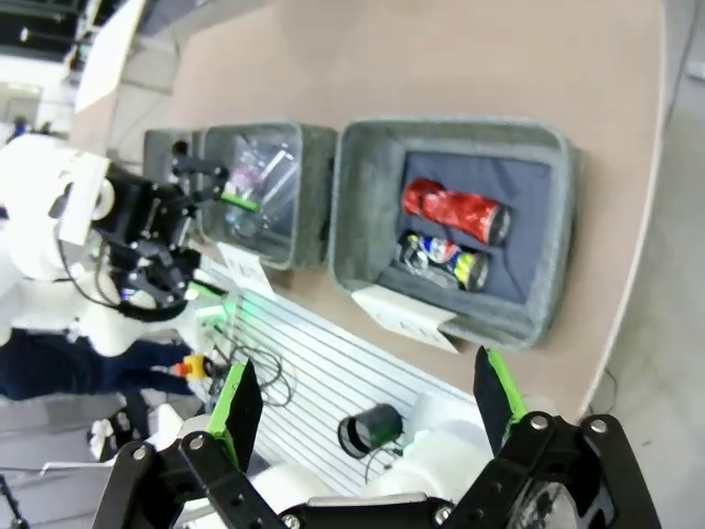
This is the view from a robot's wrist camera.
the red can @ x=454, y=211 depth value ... 0.454 m.
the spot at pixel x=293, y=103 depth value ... 0.708 m.
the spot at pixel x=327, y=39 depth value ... 0.650 m.
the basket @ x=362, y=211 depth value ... 0.553 m.
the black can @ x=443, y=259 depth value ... 0.474 m.
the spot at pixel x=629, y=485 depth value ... 0.068 m.
